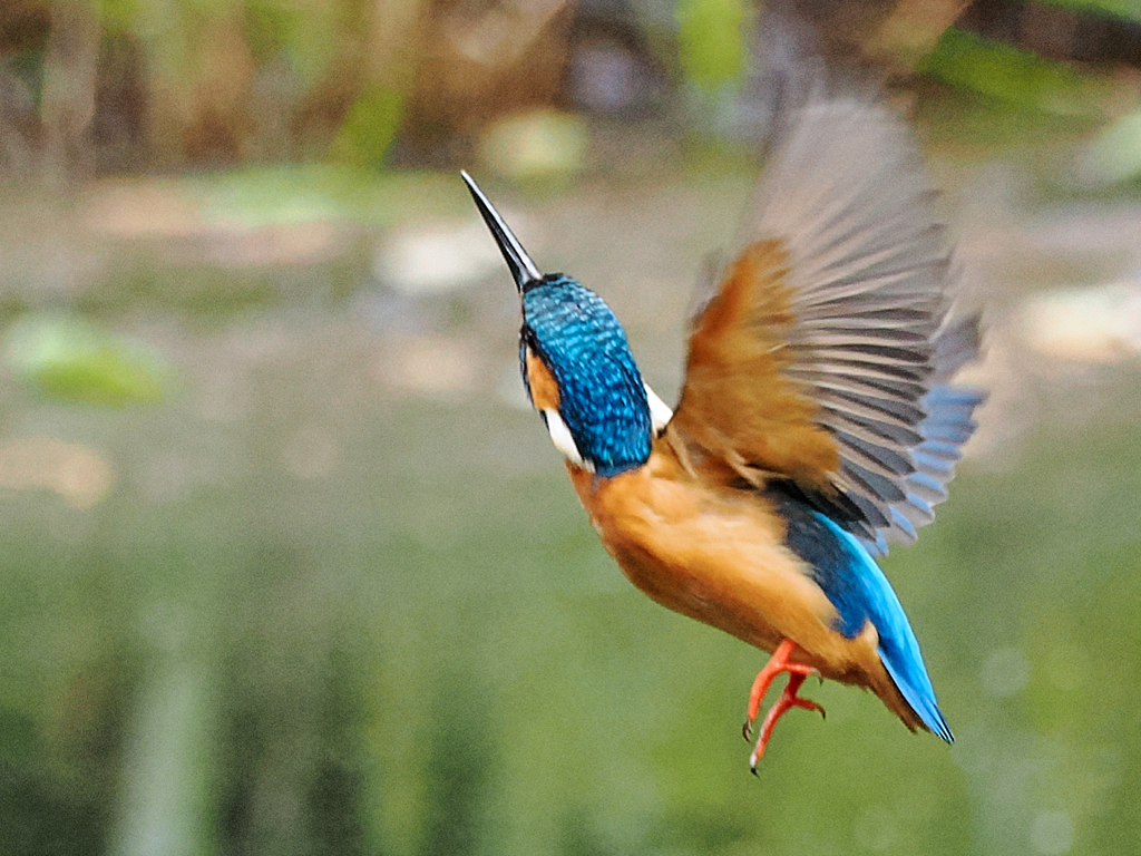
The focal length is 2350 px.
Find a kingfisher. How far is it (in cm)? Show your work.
Position in the image: (780, 411)
Opposite edges: (753, 771), (817, 91)
Size in pixels = √((817 - 753)² + (771 - 91)²) = 683 px
Real size ≈ 14.8 cm
Distance = focal length × real size / size in pixels = 2350 × 14.8 / 683 = 50.9 cm
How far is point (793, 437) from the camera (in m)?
0.513
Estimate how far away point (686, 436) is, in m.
0.511
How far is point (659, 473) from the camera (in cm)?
51.5
